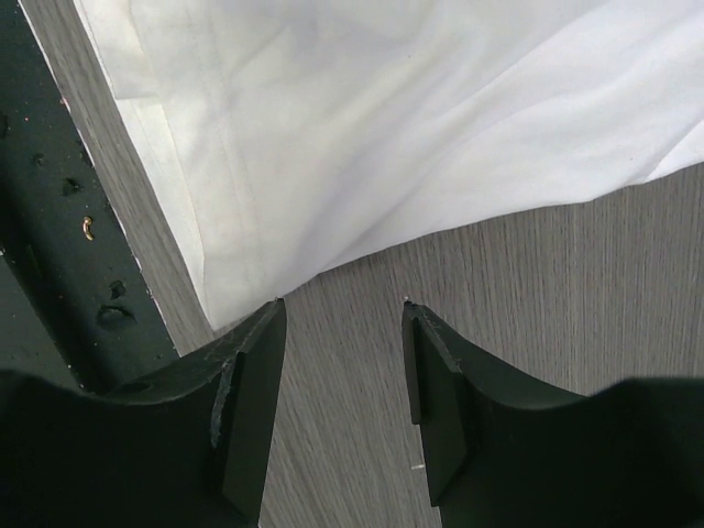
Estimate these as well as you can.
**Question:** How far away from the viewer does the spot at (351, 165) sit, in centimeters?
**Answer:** About 16.6 cm

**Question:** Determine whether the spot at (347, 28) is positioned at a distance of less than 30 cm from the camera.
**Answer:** Yes

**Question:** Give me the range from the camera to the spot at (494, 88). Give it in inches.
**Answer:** About 6.6 in

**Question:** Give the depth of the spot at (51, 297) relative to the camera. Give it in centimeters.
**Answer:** About 18.2 cm

